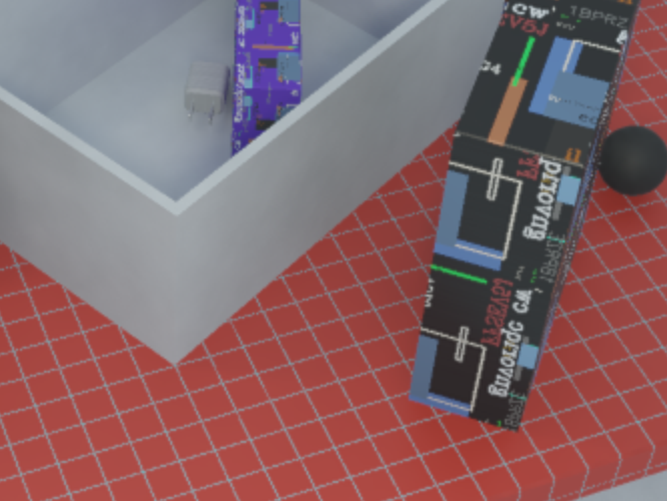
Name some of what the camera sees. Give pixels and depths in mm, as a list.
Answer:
- plug (207, 89): 1100 mm

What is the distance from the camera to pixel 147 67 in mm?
1140

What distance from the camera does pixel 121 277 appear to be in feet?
3.16

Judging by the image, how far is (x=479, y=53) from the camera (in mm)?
1103

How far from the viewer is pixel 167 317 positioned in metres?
0.96

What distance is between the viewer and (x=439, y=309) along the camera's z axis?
91.7cm

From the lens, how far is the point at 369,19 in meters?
1.17
